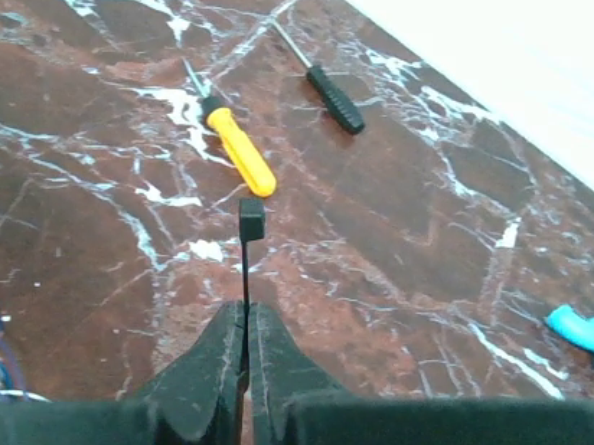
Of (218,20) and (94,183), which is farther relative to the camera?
(218,20)

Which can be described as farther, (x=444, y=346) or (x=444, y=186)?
(x=444, y=186)

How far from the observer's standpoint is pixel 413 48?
615 millimetres

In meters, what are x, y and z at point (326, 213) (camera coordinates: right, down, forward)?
(0.020, -0.006, 0.410)

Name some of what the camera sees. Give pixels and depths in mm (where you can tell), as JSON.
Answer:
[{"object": "orange-handled screwdriver", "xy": [241, 154], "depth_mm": 392}, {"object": "thin black zip tie", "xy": [248, 219]}]

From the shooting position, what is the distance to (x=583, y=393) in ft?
1.330

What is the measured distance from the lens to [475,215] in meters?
0.481

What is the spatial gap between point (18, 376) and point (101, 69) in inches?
9.39

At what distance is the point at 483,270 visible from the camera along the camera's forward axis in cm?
44.4

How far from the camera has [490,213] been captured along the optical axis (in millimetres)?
491

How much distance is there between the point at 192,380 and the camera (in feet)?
0.286

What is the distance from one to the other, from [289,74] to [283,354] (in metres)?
0.426

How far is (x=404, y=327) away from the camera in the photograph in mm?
375

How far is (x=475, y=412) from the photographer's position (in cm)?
3.4

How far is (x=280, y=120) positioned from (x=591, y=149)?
338mm

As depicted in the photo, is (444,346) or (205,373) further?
(444,346)

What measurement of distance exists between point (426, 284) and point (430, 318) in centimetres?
2.9

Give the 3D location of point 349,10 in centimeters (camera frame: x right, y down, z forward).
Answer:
(5.5, -22.4, 61.2)
